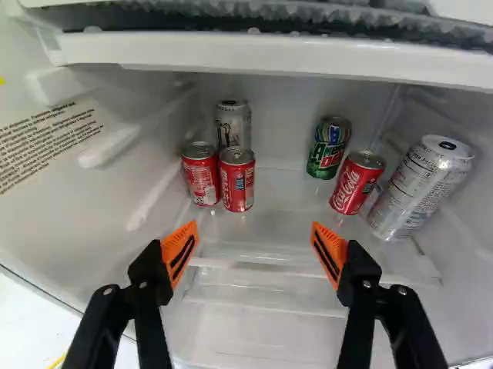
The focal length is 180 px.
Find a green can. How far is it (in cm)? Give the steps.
Pixel: (329, 148)
Endpoints: (321, 179), (336, 116)
Span in pixels = √((336 − 321)² + (179 − 116)²) = 65 px
Physical span ≈ 12.5 cm
Distance = focal length × physical span ÷ span in pixels = 180 × 12.5 ÷ 65 = 34.6 cm
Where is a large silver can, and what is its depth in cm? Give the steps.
Pixel: (420, 187)
Endpoints: (396, 168), (438, 205)
Span in pixels = √((438 − 396)² + (205 − 168)²) = 56 px
Physical span ≈ 6.8 cm
Distance = focal length × physical span ÷ span in pixels = 180 × 6.8 ÷ 56 = 21.9 cm
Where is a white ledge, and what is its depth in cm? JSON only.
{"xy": [255, 55], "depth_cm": 10.4}
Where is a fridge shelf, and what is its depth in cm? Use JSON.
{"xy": [286, 218], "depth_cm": 40.3}
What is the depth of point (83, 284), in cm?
15.3
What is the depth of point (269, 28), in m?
0.107
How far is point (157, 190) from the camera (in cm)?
24.7
